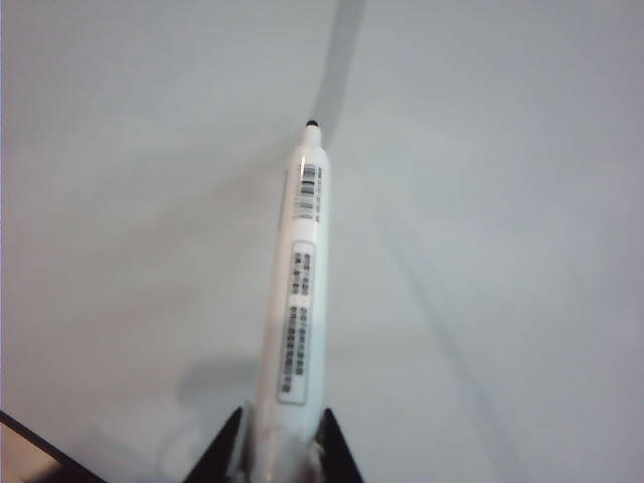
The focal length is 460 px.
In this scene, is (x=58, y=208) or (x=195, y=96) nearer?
(x=195, y=96)

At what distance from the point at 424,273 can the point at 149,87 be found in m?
0.158

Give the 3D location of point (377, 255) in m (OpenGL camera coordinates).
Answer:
(0.023, -0.007, -0.210)

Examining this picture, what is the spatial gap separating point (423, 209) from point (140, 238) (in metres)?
0.173

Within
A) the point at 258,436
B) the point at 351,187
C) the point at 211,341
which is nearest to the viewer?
the point at 258,436

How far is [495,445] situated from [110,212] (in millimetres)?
248

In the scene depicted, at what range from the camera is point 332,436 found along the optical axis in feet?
0.318

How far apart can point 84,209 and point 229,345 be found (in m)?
0.123

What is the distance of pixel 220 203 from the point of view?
0.776 ft

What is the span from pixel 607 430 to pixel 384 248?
0.125 m

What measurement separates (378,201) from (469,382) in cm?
9.8

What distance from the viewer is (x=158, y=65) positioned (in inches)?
8.43

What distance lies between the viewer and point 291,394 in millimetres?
97

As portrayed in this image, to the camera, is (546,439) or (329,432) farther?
(546,439)

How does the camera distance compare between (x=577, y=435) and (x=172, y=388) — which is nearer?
(x=577, y=435)

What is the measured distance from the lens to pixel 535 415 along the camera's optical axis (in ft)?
0.694

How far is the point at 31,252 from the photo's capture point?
12.85 inches

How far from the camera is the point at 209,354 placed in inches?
11.53

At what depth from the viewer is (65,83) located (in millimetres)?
243

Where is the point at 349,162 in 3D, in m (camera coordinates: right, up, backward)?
(0.009, 0.034, -0.198)

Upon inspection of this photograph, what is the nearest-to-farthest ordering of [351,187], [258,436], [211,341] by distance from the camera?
[258,436]
[351,187]
[211,341]

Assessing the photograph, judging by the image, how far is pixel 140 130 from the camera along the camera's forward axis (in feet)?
0.777

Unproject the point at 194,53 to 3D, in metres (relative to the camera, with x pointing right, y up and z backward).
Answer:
(-0.059, 0.083, -0.204)
